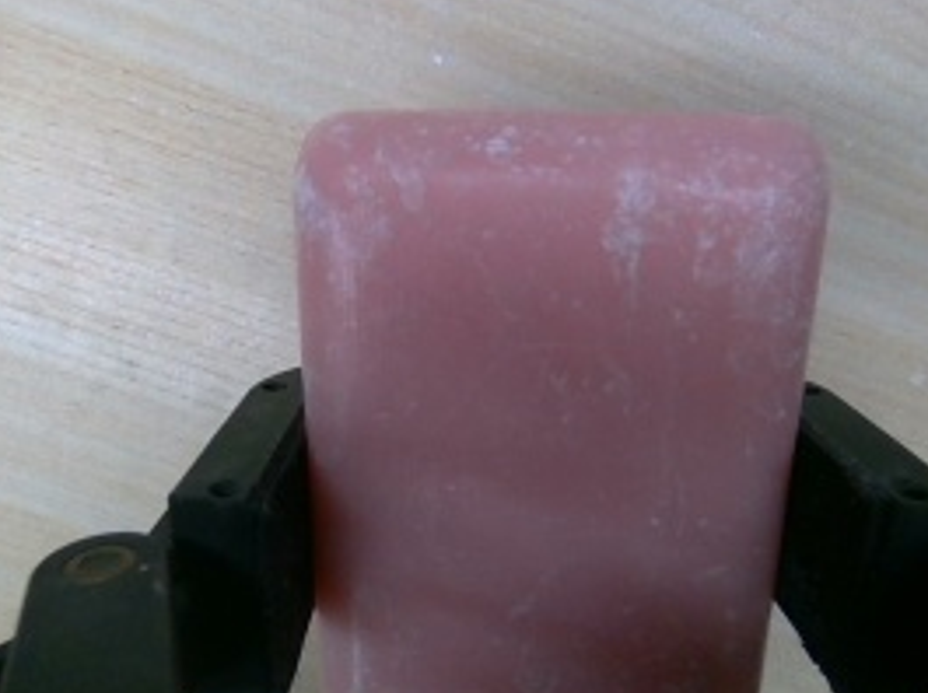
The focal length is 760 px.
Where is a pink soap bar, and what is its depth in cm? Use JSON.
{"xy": [558, 260], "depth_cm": 6.9}
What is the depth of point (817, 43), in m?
0.108
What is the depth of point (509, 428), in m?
0.074
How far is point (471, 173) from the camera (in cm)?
6.8
